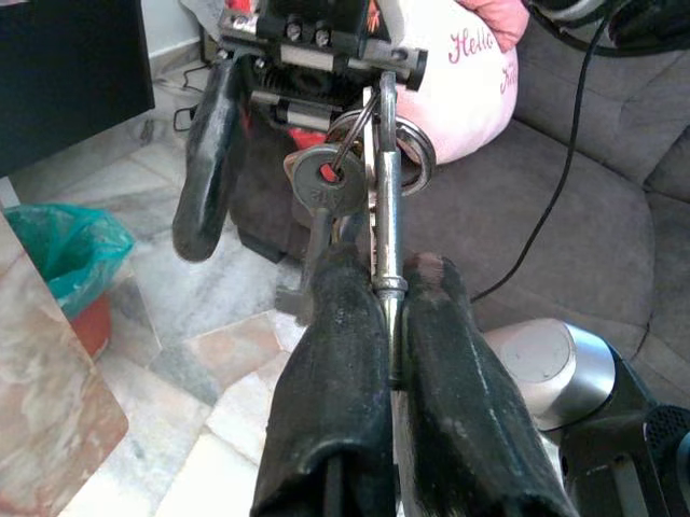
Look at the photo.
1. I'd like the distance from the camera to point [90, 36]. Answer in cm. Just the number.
86.9
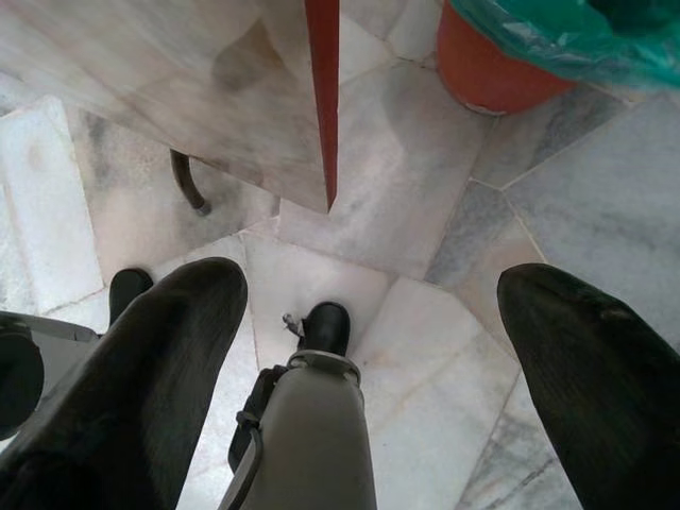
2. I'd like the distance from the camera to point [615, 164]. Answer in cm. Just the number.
60.4
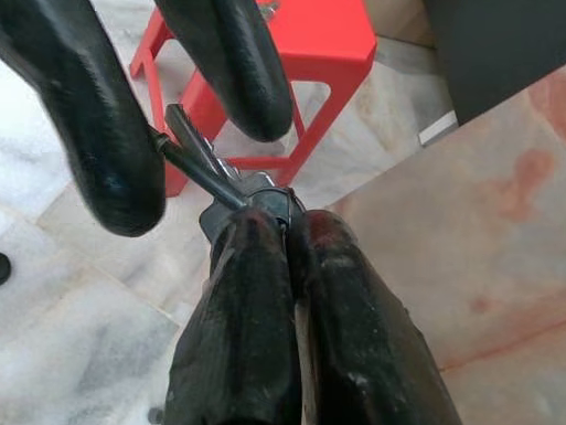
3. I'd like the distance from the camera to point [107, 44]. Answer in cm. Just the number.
8.0
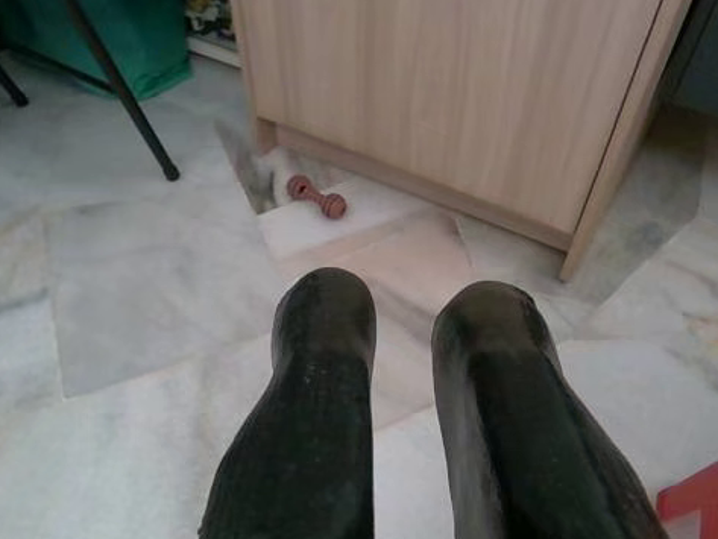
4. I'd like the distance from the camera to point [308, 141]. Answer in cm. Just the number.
102.5
